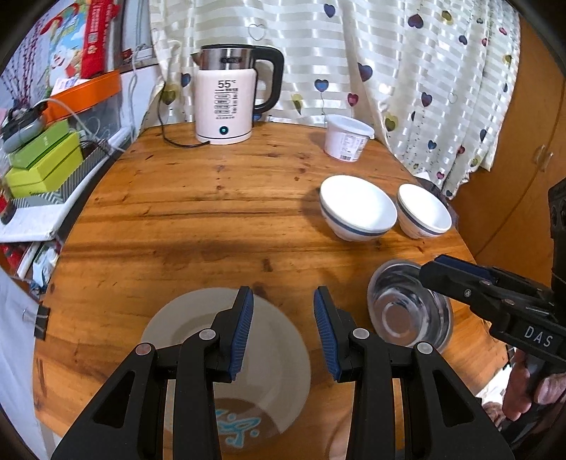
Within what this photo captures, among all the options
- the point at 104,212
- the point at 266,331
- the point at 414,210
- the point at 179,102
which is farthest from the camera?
the point at 179,102

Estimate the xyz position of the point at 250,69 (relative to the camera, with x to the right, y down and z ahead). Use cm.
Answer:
(-6.6, -36.2, 36.4)

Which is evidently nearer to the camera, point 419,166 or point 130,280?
point 130,280

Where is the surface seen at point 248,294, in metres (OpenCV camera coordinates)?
(-0.017, 0.030, 0.111)

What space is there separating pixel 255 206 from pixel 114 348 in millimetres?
274

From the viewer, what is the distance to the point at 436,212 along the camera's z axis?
0.32 metres

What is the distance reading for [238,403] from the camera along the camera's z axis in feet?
0.45

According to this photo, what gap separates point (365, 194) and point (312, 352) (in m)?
0.23

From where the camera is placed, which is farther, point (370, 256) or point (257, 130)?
point (257, 130)

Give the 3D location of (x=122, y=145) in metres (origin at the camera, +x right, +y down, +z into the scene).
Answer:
(-0.482, -0.278, 0.486)

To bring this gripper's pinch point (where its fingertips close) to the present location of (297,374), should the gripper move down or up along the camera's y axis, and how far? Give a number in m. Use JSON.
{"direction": "down", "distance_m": 0.079}

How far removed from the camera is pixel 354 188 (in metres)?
0.31

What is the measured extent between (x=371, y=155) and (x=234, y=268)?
1.646ft

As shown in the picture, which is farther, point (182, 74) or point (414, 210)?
point (182, 74)

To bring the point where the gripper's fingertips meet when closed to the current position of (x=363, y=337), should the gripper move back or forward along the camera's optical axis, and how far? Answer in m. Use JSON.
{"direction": "back", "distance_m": 0.056}

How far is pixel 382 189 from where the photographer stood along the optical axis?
0.42 meters

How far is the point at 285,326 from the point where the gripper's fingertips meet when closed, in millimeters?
69

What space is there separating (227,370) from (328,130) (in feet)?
1.62

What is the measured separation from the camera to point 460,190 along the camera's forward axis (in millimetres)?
803

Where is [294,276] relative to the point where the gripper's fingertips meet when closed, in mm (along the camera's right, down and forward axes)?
(15, 12, 125)

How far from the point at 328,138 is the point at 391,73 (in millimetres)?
334

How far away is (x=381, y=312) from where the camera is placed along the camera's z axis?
0.23m

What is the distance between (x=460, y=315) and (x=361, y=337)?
30.6 cm

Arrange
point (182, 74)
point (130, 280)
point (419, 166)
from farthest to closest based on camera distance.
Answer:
1. point (419, 166)
2. point (182, 74)
3. point (130, 280)

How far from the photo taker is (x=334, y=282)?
0.26m

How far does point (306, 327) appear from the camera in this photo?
0.22 m

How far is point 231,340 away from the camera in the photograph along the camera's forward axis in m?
0.08
